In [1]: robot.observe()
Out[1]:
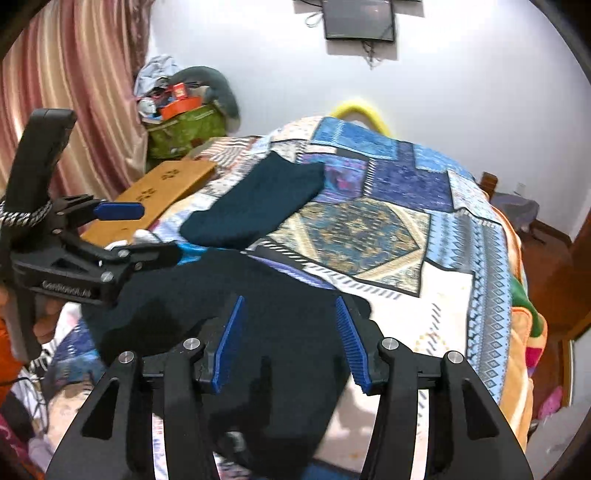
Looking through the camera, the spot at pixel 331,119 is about 687 mm away.
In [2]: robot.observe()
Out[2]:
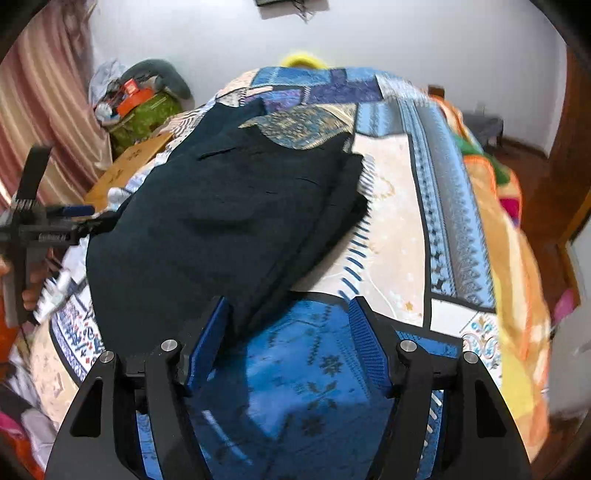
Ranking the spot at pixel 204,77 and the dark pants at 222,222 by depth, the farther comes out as the spot at pixel 204,77.
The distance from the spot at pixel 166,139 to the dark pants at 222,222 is 816 mm.
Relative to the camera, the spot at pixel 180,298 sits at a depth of 132 mm.
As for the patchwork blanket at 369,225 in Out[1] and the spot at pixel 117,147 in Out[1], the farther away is the spot at pixel 117,147 in Out[1].
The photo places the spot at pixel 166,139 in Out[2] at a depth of 731 mm.
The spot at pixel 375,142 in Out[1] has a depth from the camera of 610 mm.
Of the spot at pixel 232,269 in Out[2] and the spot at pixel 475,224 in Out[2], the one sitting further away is the spot at pixel 475,224 in Out[2].
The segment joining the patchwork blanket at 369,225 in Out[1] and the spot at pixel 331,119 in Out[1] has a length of 520 mm.
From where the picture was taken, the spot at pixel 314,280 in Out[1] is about 285 mm away.
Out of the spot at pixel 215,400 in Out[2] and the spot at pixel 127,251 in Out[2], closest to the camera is the spot at pixel 215,400 in Out[2].
